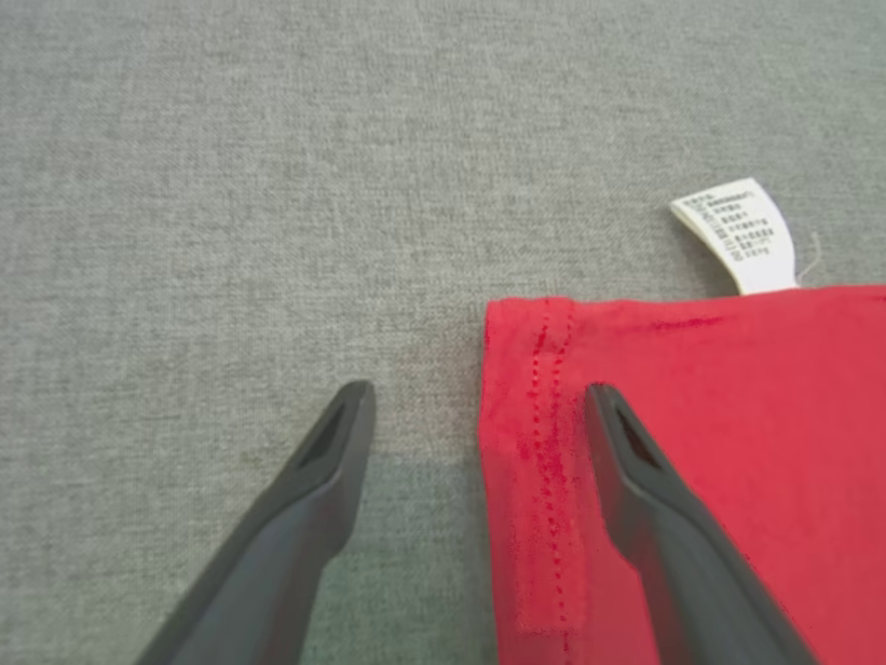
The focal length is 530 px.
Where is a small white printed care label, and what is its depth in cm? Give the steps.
Location: (740, 231)
Edges: (708, 189), (791, 288)
Apparent size = √((791 − 708)² + (288 − 189)²) = 129 px
Actual size ≈ 3.2 cm
Depth = focal length × actual size / apparent size = 530 × 3.2 / 129 = 13.1 cm
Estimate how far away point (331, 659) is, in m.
0.095
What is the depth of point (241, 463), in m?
0.102
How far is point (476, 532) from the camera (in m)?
0.105
